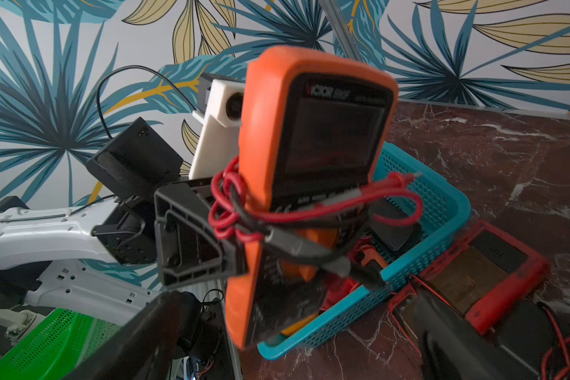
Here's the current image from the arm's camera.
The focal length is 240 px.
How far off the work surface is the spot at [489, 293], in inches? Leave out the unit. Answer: 1.5
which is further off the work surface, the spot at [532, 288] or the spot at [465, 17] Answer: spot at [465, 17]
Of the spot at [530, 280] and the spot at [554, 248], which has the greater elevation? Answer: spot at [530, 280]
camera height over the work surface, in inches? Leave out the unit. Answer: 16.3
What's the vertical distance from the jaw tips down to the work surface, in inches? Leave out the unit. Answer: 13.2
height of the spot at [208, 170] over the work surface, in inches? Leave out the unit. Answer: 13.8
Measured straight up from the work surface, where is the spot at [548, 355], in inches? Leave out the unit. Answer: 1.8
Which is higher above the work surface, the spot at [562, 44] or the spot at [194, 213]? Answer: spot at [194, 213]
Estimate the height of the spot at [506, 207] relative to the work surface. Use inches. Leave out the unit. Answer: 0.0
